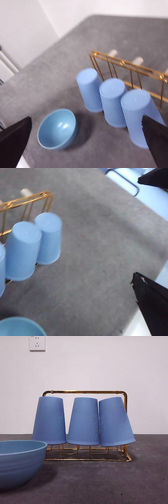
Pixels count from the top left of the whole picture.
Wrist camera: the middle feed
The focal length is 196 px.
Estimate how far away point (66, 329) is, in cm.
43.0
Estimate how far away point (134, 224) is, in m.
0.803
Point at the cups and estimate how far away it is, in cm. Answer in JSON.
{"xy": [23, 249], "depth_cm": 36.2}
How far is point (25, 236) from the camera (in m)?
0.360
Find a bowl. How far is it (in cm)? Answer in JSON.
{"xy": [14, 327], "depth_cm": 36.1}
